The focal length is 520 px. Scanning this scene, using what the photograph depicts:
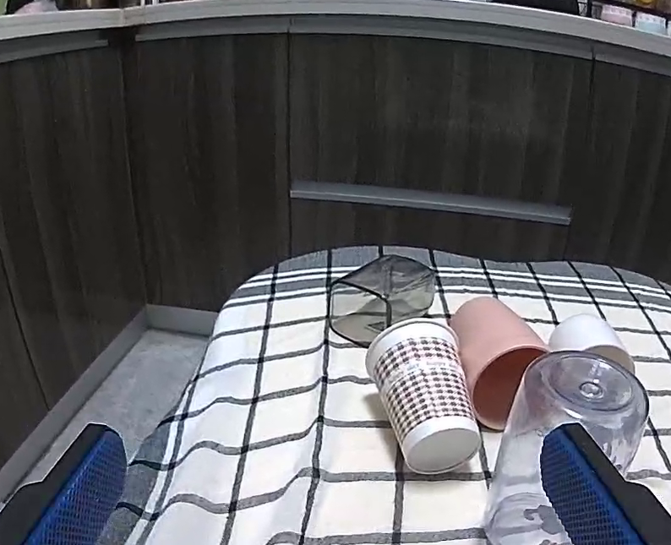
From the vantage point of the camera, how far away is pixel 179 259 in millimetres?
1218

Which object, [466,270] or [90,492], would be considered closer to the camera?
[90,492]

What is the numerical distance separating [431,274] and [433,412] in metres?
0.20

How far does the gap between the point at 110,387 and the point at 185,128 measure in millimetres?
618

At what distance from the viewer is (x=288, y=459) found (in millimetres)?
338

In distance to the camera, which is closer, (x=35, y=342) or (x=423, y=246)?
(x=35, y=342)

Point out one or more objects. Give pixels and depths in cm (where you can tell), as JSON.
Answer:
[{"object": "clear plastic cup", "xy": [526, 459]}, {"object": "pink cup", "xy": [496, 356], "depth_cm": 34.6}, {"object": "dotted paper cup", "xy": [424, 395], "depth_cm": 32.6}, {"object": "white cup", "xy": [593, 340]}, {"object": "dark smoky cup", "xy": [382, 297], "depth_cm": 50.4}]

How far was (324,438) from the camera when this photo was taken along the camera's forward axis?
357mm

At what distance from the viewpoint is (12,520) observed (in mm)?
67

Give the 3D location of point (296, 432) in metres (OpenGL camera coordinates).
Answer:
(-0.028, -0.116, -0.364)

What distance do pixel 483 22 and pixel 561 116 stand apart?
0.780 feet

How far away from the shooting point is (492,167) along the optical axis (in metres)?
0.99

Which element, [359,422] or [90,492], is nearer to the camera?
[90,492]

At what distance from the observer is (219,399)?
0.39m

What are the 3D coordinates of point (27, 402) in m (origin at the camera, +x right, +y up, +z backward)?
(-0.579, -0.242, -0.834)

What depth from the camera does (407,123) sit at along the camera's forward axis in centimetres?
98.4

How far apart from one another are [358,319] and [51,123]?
2.333 feet

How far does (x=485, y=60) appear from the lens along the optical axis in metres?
0.90
